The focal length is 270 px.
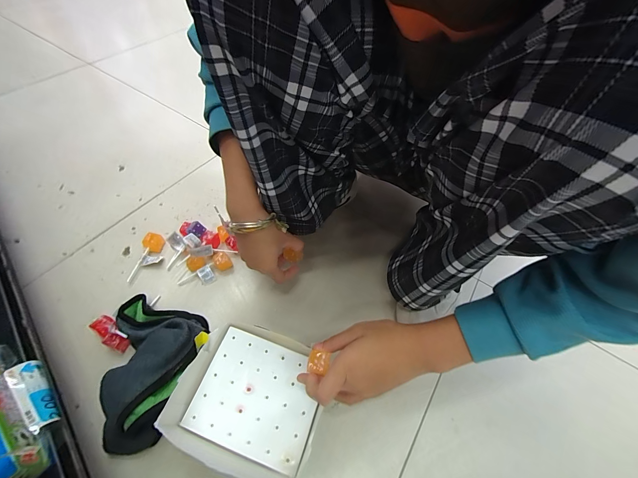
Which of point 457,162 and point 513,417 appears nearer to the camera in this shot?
point 457,162

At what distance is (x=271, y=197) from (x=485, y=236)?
23.5cm

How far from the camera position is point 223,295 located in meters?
0.45

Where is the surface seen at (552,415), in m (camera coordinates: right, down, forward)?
(0.328, 0.248, 0.381)

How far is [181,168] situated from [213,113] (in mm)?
309

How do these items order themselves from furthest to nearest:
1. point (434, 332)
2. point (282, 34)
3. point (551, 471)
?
point (551, 471), point (434, 332), point (282, 34)

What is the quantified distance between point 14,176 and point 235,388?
65.6 cm

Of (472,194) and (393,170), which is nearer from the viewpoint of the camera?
(472,194)

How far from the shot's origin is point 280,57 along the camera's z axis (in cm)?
19.5

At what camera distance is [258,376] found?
13.94 inches

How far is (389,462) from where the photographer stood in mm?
340

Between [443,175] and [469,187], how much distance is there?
0.105 ft

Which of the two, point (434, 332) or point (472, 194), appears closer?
point (472, 194)

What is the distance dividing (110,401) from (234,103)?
0.35 m

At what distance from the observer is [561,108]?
123mm

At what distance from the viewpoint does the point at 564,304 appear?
220mm

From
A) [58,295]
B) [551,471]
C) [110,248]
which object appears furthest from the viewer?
[110,248]

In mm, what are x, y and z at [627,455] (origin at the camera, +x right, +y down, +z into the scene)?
(412, 289, 363)

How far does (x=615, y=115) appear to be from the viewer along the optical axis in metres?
0.11

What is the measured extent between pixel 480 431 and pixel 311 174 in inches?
16.18

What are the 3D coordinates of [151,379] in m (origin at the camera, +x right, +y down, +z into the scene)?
(-0.200, 0.168, 0.325)

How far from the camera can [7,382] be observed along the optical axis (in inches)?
11.29

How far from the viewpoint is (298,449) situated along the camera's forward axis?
31.6cm
